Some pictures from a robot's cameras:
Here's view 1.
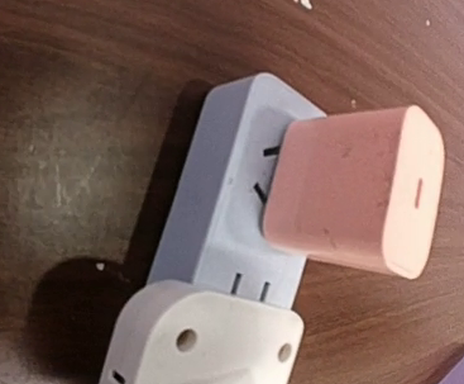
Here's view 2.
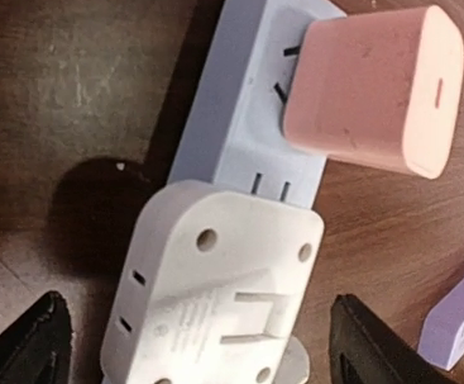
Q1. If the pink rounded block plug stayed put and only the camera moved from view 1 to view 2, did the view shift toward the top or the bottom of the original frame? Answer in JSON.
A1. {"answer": "the bottom"}

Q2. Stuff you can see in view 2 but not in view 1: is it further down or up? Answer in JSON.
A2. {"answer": "down"}

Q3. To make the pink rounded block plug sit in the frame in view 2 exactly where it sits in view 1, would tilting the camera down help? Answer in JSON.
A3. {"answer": "no"}

